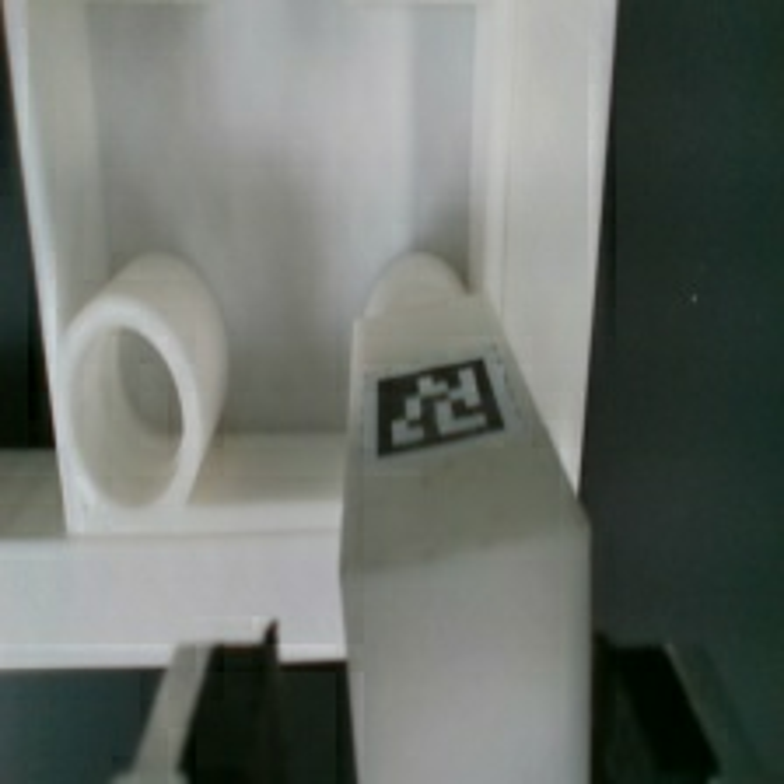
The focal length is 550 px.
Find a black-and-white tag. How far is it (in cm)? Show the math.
Location: (442, 407)
Edges: (366, 421), (506, 391)
Size in pixels = √((506 − 366)² + (421 − 391)²) = 143 px
Physical size ≈ 2.4 cm
Distance from the camera = focal length × physical size ÷ size in pixels = 550 × 2.4 ÷ 143 = 9.2 cm
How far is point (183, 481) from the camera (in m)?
0.131
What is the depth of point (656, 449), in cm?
16.6
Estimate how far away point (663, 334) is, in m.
0.159
